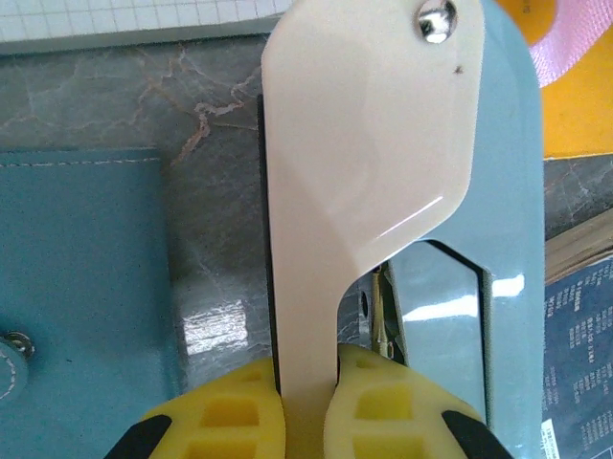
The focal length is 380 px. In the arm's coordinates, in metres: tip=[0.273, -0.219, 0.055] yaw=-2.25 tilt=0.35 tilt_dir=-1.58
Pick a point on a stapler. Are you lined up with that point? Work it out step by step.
Stapler: at (364, 143)
Going straight down, the gripper lands at: (273, 300)
Error right in the image ≈ 0.006 m
Error up in the image ≈ 0.055 m
Image right, in the arm's axes = (cos(yaw), sin(yaw)) = (cos(-2.25), sin(-2.25)) = (-0.628, -0.778)
Image up, in the arm's axes = (-sin(yaw), cos(yaw)) = (0.778, -0.628)
Move = error right · image right + error up · image up = 0.006 · (-0.628, -0.778) + 0.055 · (0.778, -0.628) = (0.039, -0.039) m
New position = tip + move = (0.273, -0.219) + (0.039, -0.039) = (0.312, -0.258) m
Length of the move = √(0.039² + (-0.039)²) = 0.055 m
Lined up (within 0.02 m)? 0.055 ≥ 0.02, so no
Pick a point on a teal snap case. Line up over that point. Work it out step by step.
Teal snap case: at (78, 277)
Going straight down, the gripper lands at: (273, 300)
Error right in the image ≈ -0.057 m
Error up in the image ≈ 0.020 m
Image right, in the arm's axes = (cos(yaw), sin(yaw)) = (cos(-2.25), sin(-2.25)) = (-0.628, -0.778)
Image up, in the arm's axes = (-sin(yaw), cos(yaw)) = (0.778, -0.628)
Move = error right · image right + error up · image up = -0.057 · (-0.628, -0.778) + 0.020 · (0.778, -0.628) = (0.051, 0.032) m
New position = tip + move = (0.273, -0.219) + (0.051, 0.032) = (0.324, -0.187) m
Length of the move = √(0.051² + 0.032²) = 0.060 m
Lined up already (within 0.02 m)? 0.060 ≥ 0.02, so no
